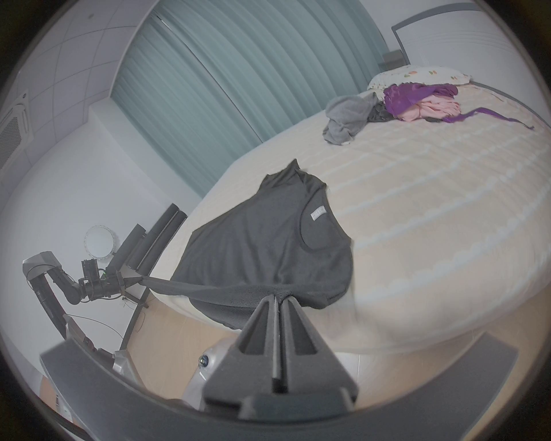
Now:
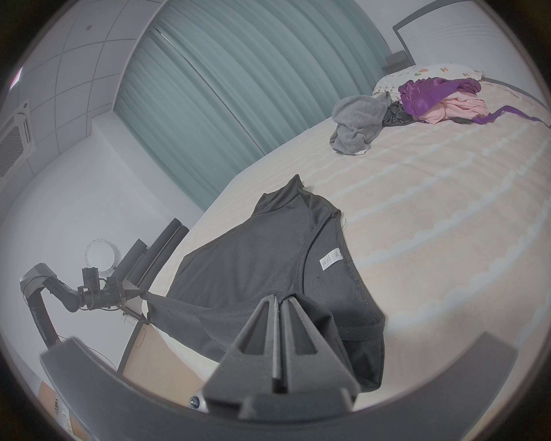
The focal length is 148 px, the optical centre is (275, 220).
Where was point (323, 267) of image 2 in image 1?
[313, 218]
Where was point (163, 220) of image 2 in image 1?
[160, 205]
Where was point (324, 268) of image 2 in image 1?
[313, 218]
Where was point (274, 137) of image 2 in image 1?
[272, 126]
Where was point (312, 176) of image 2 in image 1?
[306, 161]
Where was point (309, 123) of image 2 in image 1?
[306, 113]
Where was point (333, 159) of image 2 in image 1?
[323, 148]
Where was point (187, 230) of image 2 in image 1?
[185, 214]
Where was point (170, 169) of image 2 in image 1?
[168, 155]
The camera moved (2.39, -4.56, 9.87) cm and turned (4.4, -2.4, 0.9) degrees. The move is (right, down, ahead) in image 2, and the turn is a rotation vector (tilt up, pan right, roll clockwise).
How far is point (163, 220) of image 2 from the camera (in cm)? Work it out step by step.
Match in image 1: (160, 205)
Lens distortion: too large to triangulate
Estimated depth ≈ 202.1 cm
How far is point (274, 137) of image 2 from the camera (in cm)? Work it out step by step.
Match in image 1: (272, 126)
Lens distortion: too large to triangulate
Estimated depth ≈ 147.6 cm
